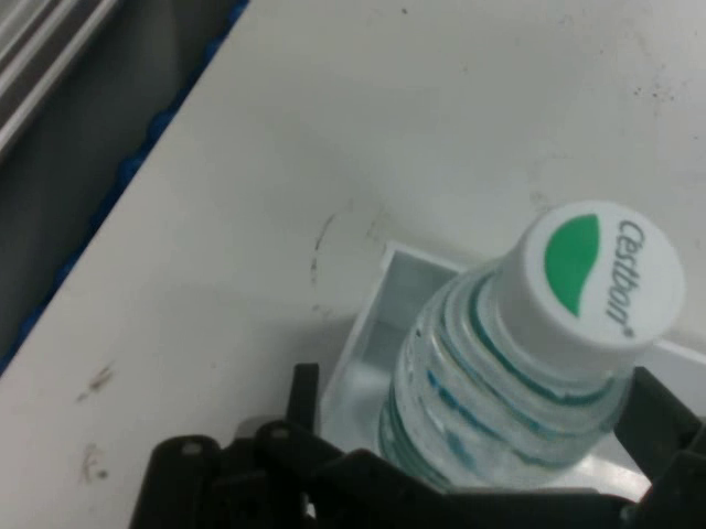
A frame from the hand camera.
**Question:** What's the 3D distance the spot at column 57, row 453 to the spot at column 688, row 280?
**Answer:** 31.3 cm

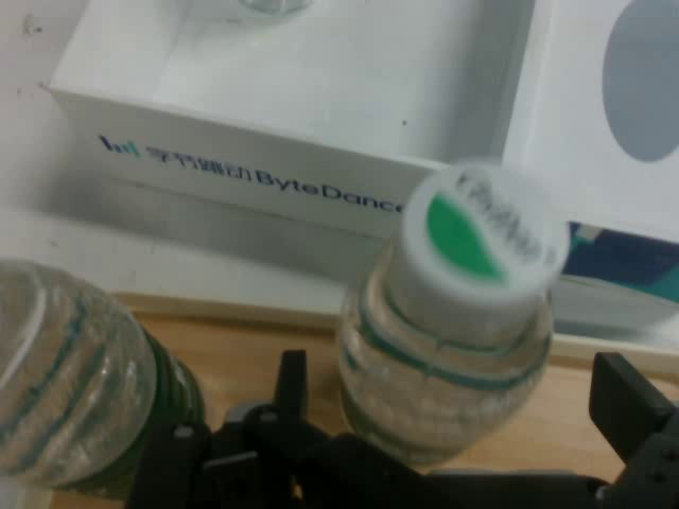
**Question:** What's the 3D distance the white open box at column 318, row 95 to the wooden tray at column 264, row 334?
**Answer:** 13.6 cm

